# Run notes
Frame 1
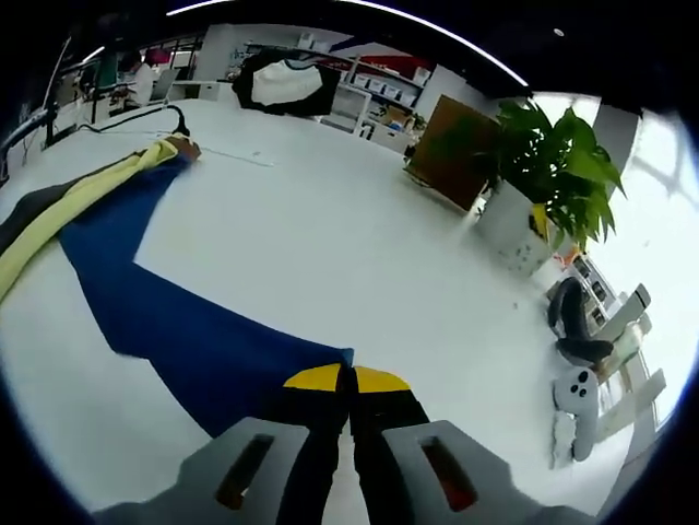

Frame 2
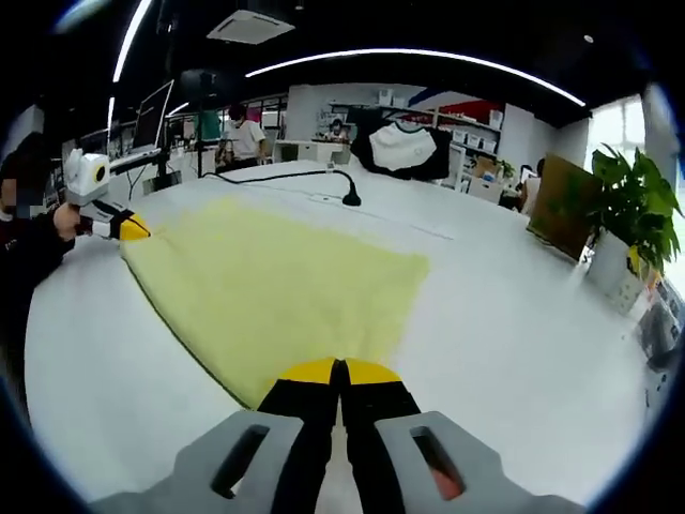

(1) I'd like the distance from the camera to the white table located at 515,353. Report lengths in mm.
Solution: 138mm
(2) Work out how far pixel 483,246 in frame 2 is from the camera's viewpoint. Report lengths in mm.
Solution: 332mm
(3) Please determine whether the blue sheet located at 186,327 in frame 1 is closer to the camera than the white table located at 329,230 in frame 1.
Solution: yep
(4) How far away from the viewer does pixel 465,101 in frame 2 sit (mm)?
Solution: 3475mm
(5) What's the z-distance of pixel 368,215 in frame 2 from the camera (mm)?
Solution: 385mm
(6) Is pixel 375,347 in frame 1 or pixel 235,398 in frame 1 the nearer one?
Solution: pixel 235,398 in frame 1
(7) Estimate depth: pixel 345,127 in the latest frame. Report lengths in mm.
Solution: 4008mm
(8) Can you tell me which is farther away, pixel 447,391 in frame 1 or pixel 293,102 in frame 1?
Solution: pixel 293,102 in frame 1
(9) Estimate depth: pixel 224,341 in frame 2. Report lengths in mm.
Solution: 131mm
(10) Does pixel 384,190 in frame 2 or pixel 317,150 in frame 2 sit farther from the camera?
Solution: pixel 317,150 in frame 2
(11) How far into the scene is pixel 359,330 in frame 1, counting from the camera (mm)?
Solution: 149mm
